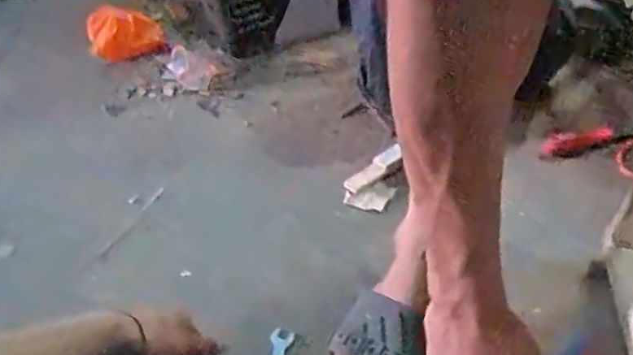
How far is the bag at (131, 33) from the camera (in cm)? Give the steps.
Edges: (86, 33), (165, 33)
Real size ≈ 15.7 cm
Apparent size = 165 − 86 = 79 px
Focal length ≈ 610 px
Distance from the camera = focal length × real size / apparent size = 610 × 15.7 / 79 = 121.2 cm
